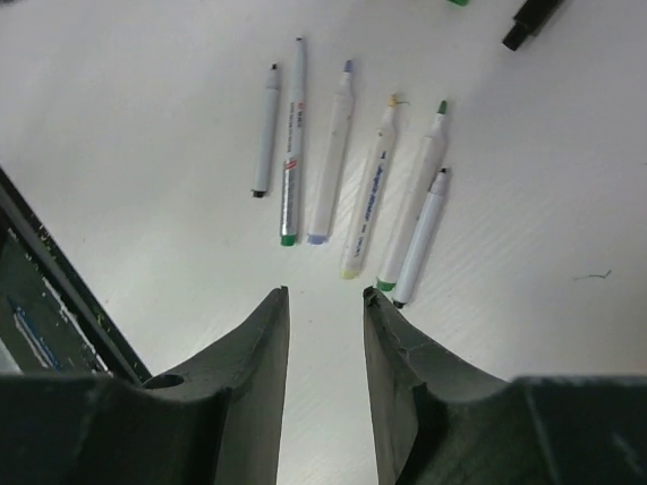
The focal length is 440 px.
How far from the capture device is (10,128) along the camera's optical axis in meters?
0.434

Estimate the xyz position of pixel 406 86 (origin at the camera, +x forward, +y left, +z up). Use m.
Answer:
(0.248, -0.047, 0.088)

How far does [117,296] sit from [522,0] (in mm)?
373

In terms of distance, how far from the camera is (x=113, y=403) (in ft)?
0.113

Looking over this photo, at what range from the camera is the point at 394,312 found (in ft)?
0.387

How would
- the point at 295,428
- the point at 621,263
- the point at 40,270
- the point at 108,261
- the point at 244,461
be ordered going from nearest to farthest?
the point at 244,461
the point at 621,263
the point at 295,428
the point at 108,261
the point at 40,270

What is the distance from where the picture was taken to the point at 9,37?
0.413 meters

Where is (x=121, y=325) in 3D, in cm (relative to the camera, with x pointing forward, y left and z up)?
(39.5, 17.9, -7.4)

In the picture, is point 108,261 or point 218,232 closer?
point 218,232

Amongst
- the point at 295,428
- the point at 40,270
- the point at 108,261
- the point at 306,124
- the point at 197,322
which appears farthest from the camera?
the point at 40,270

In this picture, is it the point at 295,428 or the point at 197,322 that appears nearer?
the point at 295,428

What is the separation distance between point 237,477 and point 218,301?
0.908ft

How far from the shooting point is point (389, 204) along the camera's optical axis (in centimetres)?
26.3

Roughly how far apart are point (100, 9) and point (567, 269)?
0.386m

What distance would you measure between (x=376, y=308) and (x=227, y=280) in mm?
227

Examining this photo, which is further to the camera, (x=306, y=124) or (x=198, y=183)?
(x=198, y=183)

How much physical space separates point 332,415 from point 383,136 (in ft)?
0.617

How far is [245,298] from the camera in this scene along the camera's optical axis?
1.064 feet

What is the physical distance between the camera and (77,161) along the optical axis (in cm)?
39.3

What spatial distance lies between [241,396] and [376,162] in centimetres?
20.6

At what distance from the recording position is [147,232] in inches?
14.31

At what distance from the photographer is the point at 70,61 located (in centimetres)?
37.9

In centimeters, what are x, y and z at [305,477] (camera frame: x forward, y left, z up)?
(32.1, 1.3, -17.2)
